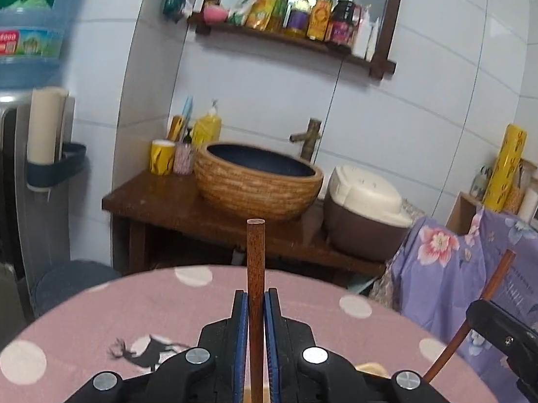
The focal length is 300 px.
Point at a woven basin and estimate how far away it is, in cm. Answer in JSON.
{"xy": [254, 182], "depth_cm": 72.5}
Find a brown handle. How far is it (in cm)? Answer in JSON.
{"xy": [498, 276], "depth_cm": 13.5}
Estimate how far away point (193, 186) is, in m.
0.948
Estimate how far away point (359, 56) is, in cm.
88.4
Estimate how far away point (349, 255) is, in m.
0.752
